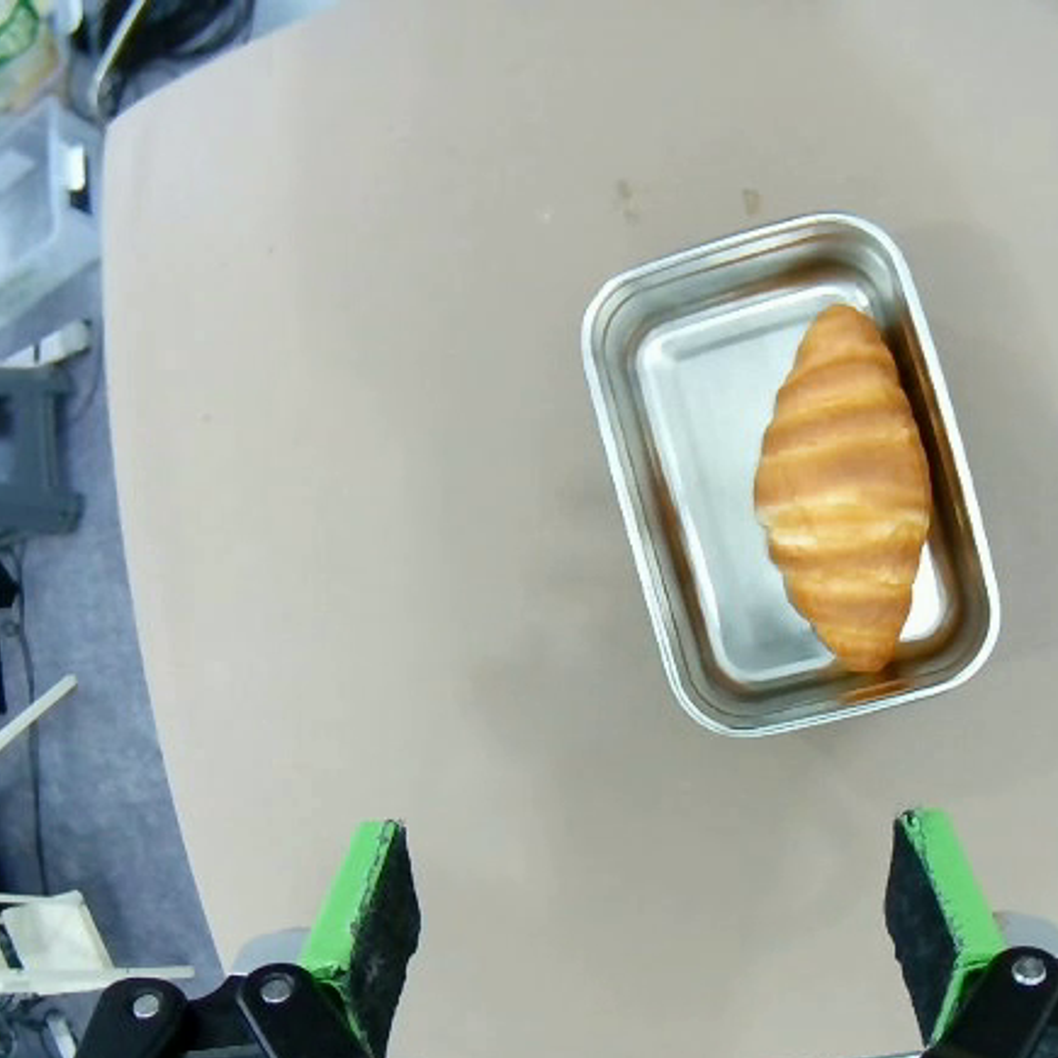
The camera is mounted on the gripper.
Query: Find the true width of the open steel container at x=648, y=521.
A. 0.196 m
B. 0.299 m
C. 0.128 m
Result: C
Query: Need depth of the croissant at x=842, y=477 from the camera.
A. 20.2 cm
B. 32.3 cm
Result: B
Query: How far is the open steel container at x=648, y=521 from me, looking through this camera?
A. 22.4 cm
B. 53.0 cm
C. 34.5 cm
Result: C
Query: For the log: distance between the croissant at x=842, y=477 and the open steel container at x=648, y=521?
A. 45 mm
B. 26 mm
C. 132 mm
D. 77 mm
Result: D
